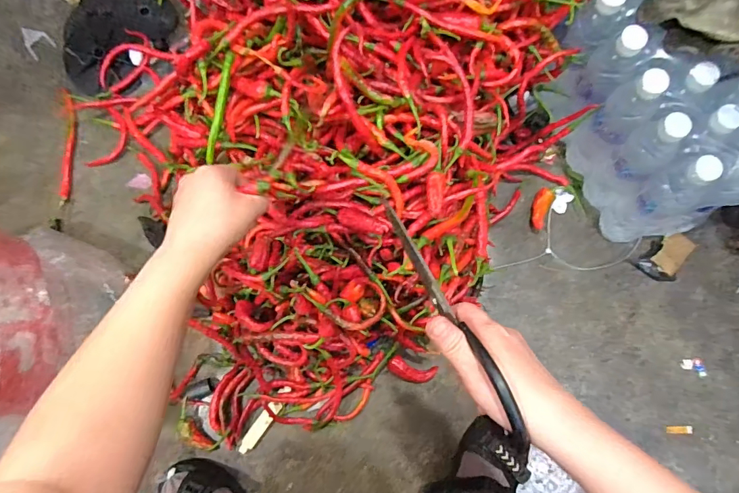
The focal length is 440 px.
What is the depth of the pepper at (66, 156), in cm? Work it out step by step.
Endpoints: (72, 96), (66, 205)
Physical size ~ 18.2 cm
Size in the image = sqrt((72 - 66)**2 + (205 - 96)**2) = 109 px
Depth = focal length * physical size / size in the image = 440 * 18.2 / 109 = 73.5 cm
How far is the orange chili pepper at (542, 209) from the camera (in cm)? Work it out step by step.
Endpoints: (549, 188), (533, 230)
Physical size ~ 7.3 cm
Size in the image = sqrt((549 - 533)**2 + (230 - 188)**2) = 45 px
Depth = focal length * physical size / size in the image = 440 * 7.3 / 45 = 71.4 cm
